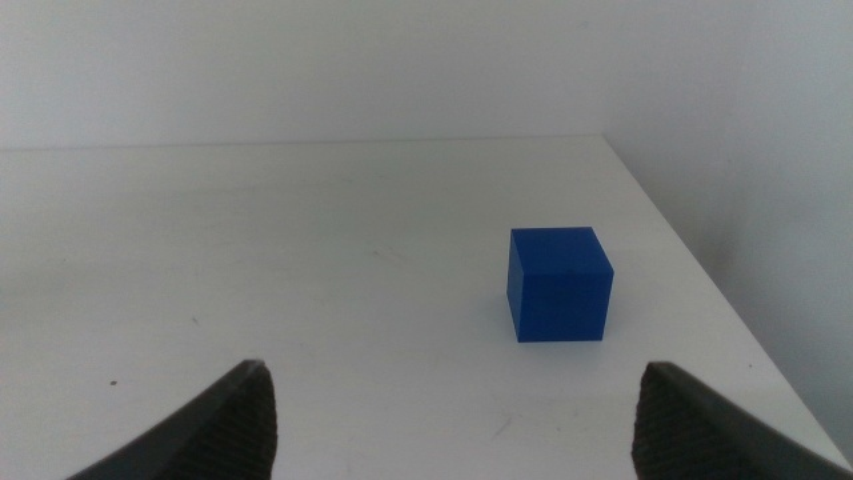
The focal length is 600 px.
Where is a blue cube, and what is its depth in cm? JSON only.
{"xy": [561, 271], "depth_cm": 34.1}
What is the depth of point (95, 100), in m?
0.612
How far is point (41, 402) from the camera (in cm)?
32.9
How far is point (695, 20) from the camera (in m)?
0.590
